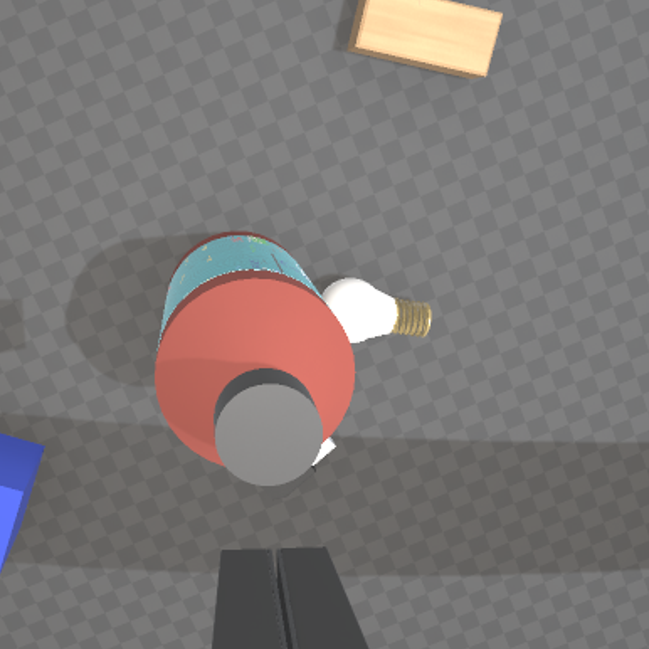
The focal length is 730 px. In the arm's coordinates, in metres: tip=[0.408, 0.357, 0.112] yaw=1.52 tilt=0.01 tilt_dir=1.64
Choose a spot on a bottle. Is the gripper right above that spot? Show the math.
Bottle: pixel (251, 358)
Spot straight below the gripper: (245, 423)
Error right in the image: about 0.003 m
Error up in the image: about 0.012 m
Image right, in the arm's axes = (cos(yaw), sin(yaw)) = (cos(1.52), sin(1.52)) = (0.051, 0.999)
Image up, in the arm's axes = (-sin(yaw), cos(yaw)) = (-0.999, 0.051)
Move = error right * image right + error up * image up = 0.003 * (0.051, 0.999) + 0.012 * (-0.999, 0.051) = (-0.012, 0.004) m
New position = tip + move = (0.408, 0.357) + (-0.012, 0.004) = (0.396, 0.361) m
Distance to move = sqrt((-0.012)^2 + 0.004^2) = 0.013 m
Lined up (within 0.02 m)? 0.013 < 0.02, so yes
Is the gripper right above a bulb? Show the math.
Bulb: pixel (374, 311)
Spot straight below the gripper: (245, 423)
Error right in the image: about 0.067 m
Error up in the image: about -0.004 m
Image right, in the arm's axes = (cos(yaw), sin(yaw)) = (cos(1.52), sin(1.52)) = (0.051, 0.999)
Image up, in the arm's axes = (-sin(yaw), cos(yaw)) = (-0.999, 0.051)
Move = error right * image right + error up * image up = 0.067 * (0.051, 0.999) + (-0.004) * (-0.999, 0.051) = (0.007, 0.067) m
New position = tip + move = (0.408, 0.357) + (0.007, 0.067) = (0.415, 0.424) m
Distance to move = sqrt(0.007^2 + 0.067^2) = 0.067 m
Lined up (within 0.02 m)? 0.067 >= 0.02, so no
